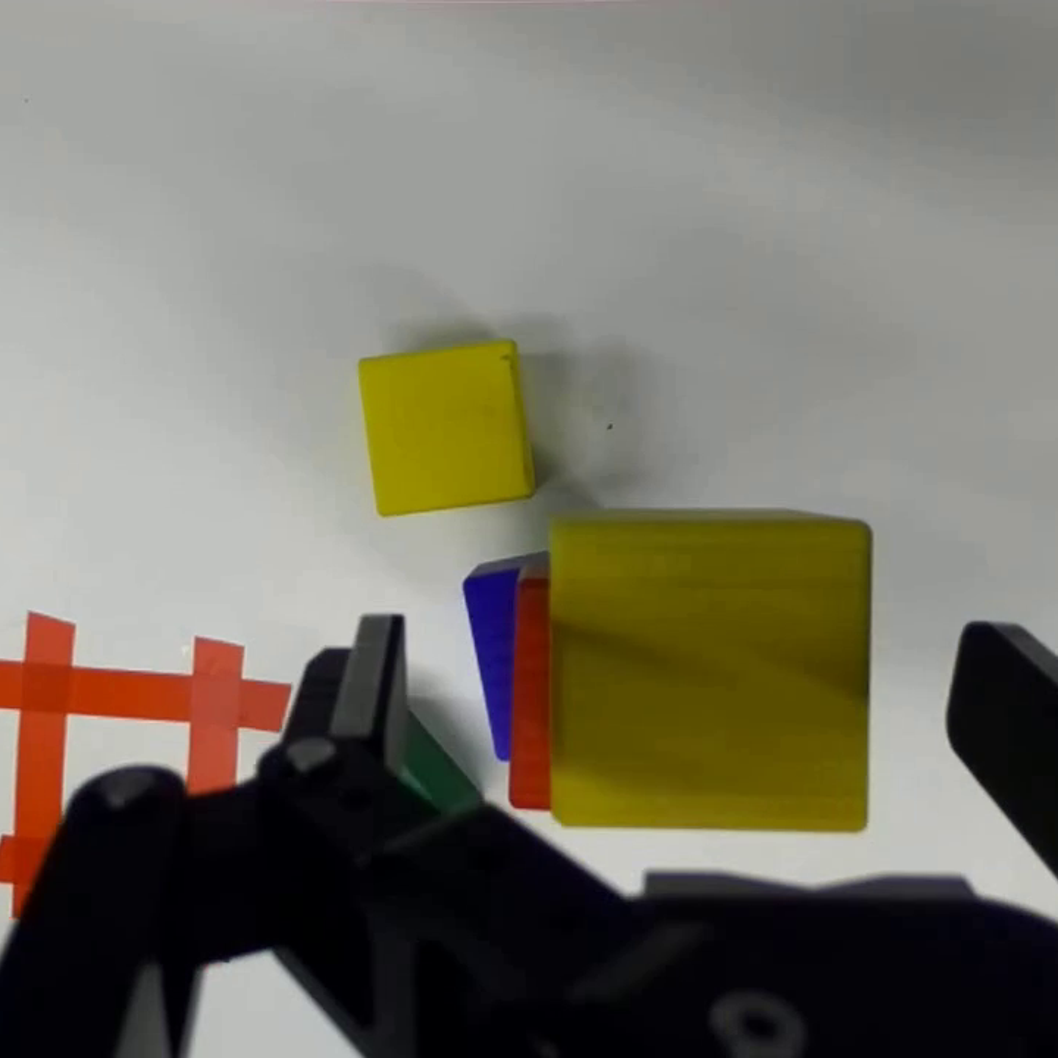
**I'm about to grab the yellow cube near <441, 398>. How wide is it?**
4.8 centimetres

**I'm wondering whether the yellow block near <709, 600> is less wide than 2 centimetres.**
no

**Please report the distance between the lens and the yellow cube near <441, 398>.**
30.7 centimetres

